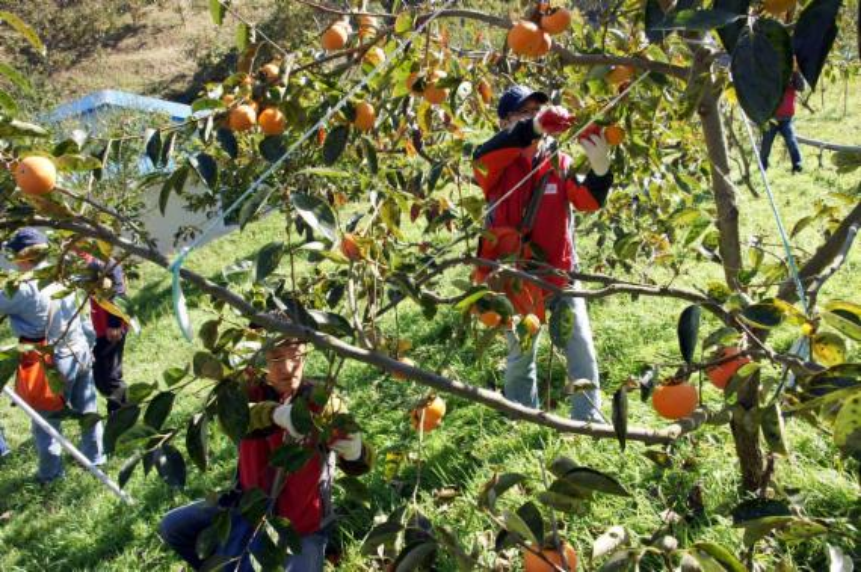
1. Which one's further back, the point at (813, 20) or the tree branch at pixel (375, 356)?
The tree branch at pixel (375, 356)
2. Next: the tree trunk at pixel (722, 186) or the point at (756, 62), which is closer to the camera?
The point at (756, 62)
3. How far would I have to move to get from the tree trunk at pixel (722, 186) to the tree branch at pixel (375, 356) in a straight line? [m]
~1.50 meters
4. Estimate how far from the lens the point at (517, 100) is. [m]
~5.66 meters
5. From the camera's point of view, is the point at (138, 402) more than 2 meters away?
Yes
